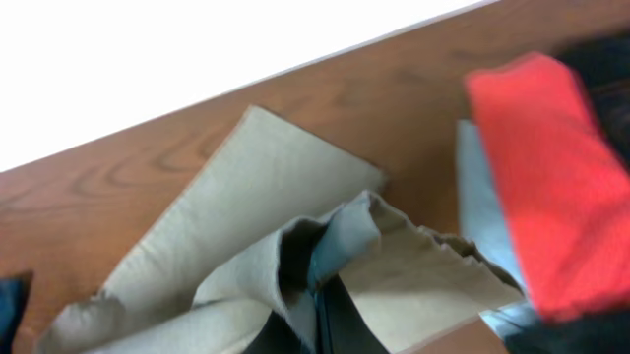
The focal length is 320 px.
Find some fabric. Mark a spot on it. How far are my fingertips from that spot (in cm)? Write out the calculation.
Where the fingertips would meet: pixel (311, 292), depth ~ 9.5 cm
Fabric: pixel (561, 177), depth ~ 31.2 cm
Forward = object depth - fingertip depth = 31.2 - 9.5 = 21.7 cm
Right of the fingertips ~ 24.6 cm
Down from the fingertips ~ -3.3 cm
Distance = sqrt(forward**2 + right**2 + down**2) = sqrt(21.7**2 + 24.6**2 + (-3.3)**2) = 33.0 cm
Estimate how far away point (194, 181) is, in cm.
50.2
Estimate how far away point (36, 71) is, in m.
0.473
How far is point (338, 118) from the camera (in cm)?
45.2
